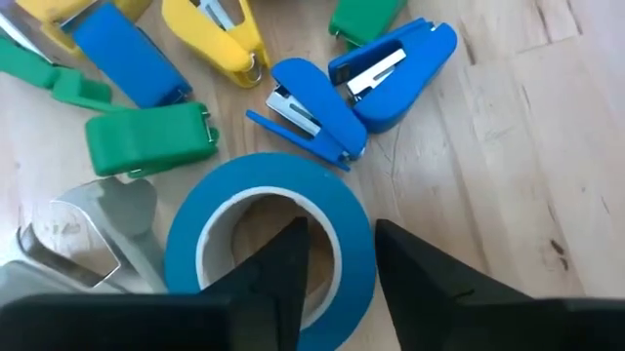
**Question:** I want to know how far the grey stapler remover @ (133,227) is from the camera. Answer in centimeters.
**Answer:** 10.1 centimeters

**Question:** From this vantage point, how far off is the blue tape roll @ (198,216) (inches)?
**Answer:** 3.5 inches

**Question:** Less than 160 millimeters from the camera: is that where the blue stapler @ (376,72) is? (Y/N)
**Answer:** Y

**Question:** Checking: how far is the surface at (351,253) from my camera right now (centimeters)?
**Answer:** 8.5 centimeters

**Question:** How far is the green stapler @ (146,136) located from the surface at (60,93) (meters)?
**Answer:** 0.033 meters

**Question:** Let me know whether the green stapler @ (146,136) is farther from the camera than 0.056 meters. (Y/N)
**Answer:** Y

